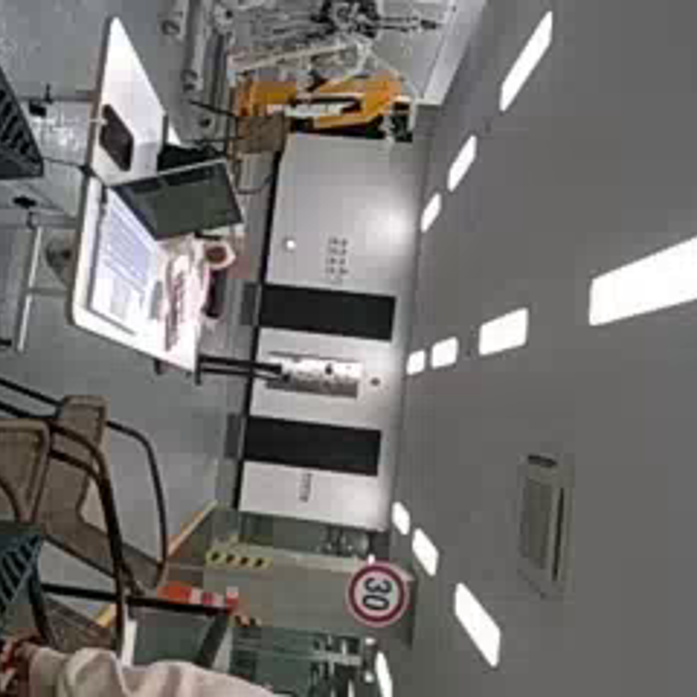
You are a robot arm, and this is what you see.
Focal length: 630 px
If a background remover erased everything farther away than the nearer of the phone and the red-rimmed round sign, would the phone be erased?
no

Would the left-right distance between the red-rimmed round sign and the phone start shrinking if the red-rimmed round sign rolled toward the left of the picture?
yes

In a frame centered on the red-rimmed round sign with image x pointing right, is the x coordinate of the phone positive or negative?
negative

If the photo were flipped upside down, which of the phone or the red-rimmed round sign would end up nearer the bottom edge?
the phone

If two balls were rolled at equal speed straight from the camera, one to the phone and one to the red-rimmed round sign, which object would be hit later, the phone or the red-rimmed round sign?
the red-rimmed round sign

